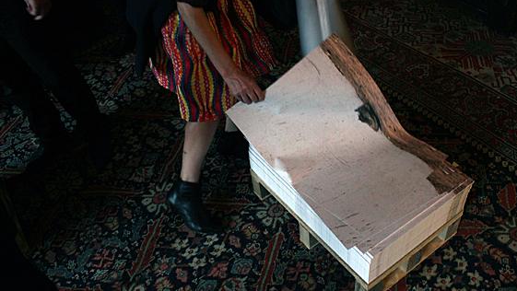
Is the patterned skirt located at (196, 64) more than 3 ft wide, edge to edge?
No

I want to know how far the patterned skirt located at (196, 64) is from the camera. Report lengths in feet. Reply in plain English.
Depth: 8 ft.

Tell me the distance between the patterned skirt located at (196, 64) and the shoe located at (192, 207). Report lengths in feet. Reply in plain English.
Somewhere around 2 ft.

